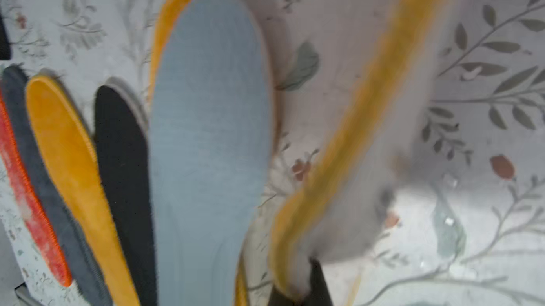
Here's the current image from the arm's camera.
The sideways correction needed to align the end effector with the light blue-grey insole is 5 centimetres left.
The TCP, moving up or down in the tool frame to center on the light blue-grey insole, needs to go 3 centimetres up.
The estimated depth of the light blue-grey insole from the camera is 14 centimetres.
